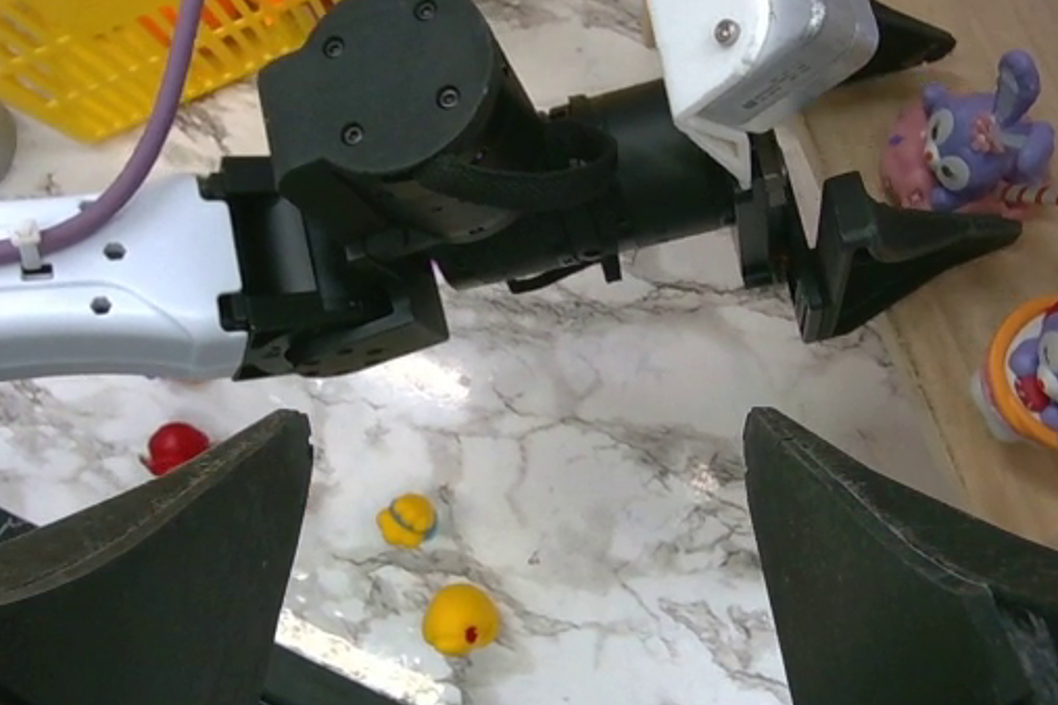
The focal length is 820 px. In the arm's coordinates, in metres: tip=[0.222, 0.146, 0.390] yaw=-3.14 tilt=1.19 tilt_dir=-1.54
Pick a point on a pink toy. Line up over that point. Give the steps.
Pink toy: at (965, 153)
Going straight down, the gripper lands at: (590, 540)
Error right in the image ≈ 0.142 m
Error up in the image ≈ 0.116 m
Image right, in the arm's axes = (cos(yaw), sin(yaw)) = (cos(-3.14), sin(-3.14)) = (-1.000, -0.002)
Image up, in the arm's axes = (-sin(yaw), cos(yaw)) = (0.002, -1.000)
Move = error right · image right + error up · image up = 0.142 · (-1.000, -0.002) + 0.116 · (0.002, -1.000) = (-0.142, -0.116) m
Target = tip + move = (0.222, 0.146) + (-0.142, -0.116) = (0.080, 0.030) m
Length of the move = √((-0.142)² + (-0.116)²) = 0.183 m
Already lined up (within 0.02 m)? 0.183 ≥ 0.02, so no
